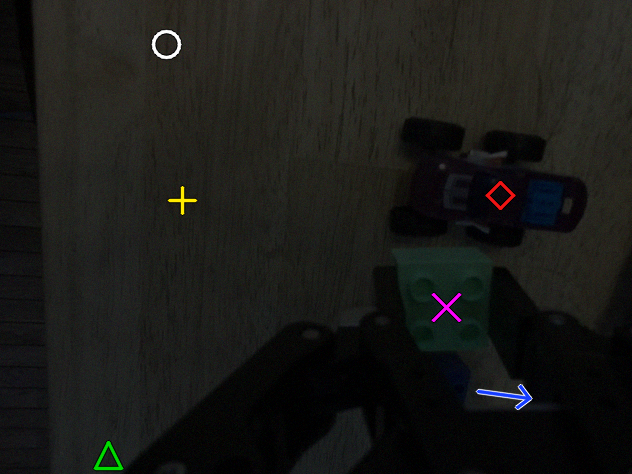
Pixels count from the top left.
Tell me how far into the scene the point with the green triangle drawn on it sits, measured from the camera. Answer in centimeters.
25.7 cm
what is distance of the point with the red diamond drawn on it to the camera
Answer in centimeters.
19.2 cm
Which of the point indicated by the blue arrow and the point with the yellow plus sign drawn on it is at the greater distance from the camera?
the point with the yellow plus sign drawn on it
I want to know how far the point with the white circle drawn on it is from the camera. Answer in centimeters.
20.8 cm
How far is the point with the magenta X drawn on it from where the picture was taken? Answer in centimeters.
15.3 cm
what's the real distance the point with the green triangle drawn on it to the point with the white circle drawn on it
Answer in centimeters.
20.4 cm
